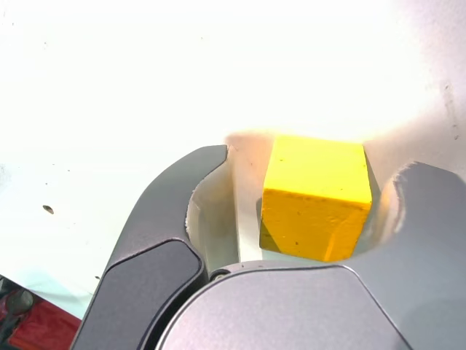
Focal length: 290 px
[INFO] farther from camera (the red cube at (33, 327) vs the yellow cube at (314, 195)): red cube
